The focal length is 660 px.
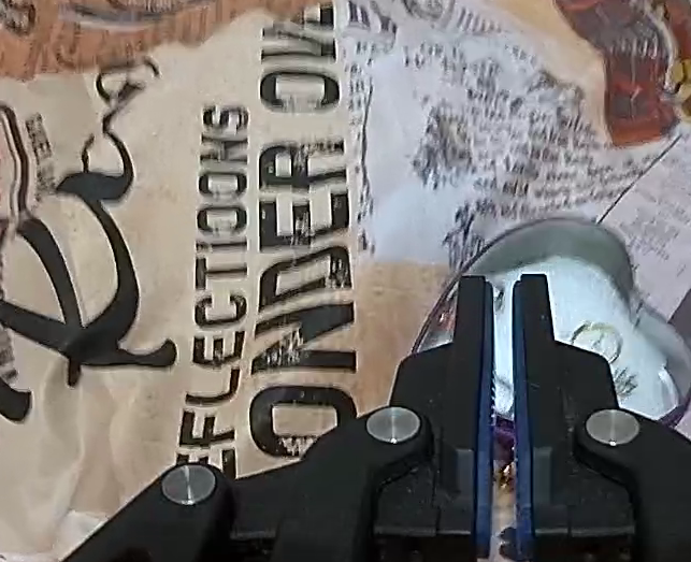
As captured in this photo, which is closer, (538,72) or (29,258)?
(29,258)

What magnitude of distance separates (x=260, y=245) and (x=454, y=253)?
8.3 centimetres

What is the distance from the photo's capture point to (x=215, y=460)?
222mm

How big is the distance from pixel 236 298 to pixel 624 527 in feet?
0.726

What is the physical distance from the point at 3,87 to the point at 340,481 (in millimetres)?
436

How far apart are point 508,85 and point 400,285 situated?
0.494ft

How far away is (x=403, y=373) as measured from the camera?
9.8cm

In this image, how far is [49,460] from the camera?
8.65 inches

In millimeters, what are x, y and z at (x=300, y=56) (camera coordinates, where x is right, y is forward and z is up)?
(-27, 337, 117)

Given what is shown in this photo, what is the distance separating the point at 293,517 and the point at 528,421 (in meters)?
0.034

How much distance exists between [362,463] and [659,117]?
0.345 meters

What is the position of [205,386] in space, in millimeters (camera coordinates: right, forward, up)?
(-54, 250, -41)

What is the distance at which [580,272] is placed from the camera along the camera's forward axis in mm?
254

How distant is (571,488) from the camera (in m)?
0.075

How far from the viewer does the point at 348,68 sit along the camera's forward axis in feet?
1.104

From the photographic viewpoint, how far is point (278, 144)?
0.313 m

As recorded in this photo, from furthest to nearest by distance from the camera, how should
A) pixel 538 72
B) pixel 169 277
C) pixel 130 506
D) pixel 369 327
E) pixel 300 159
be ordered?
1. pixel 538 72
2. pixel 300 159
3. pixel 169 277
4. pixel 369 327
5. pixel 130 506

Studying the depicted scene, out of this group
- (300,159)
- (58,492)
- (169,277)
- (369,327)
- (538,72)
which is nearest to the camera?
(58,492)

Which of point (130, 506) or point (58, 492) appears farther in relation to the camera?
point (58, 492)

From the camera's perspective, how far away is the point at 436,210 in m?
0.279

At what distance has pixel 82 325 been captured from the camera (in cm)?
24.8

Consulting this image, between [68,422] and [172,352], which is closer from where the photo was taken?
[68,422]

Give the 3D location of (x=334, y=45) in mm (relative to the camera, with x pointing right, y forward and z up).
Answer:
(-8, 346, 127)
